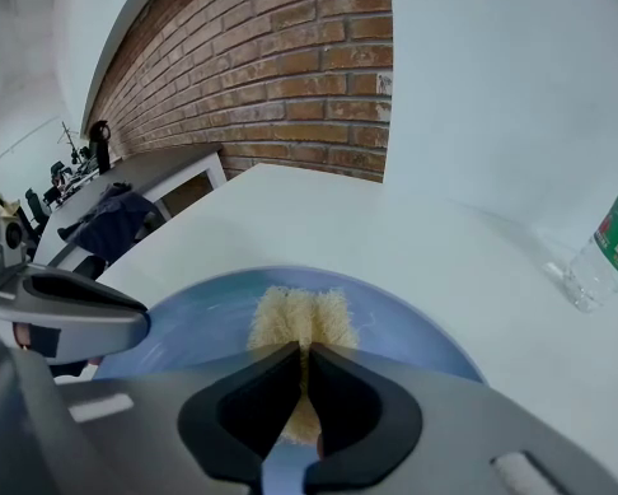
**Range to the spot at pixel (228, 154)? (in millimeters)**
677 millimeters.

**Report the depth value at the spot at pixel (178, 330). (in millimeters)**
119 millimeters.

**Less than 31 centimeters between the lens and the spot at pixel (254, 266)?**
Yep.

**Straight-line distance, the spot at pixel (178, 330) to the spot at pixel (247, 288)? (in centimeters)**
6.3 centimeters.

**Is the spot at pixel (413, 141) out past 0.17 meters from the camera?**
Yep.

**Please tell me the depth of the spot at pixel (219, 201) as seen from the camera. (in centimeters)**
28.5 centimeters.

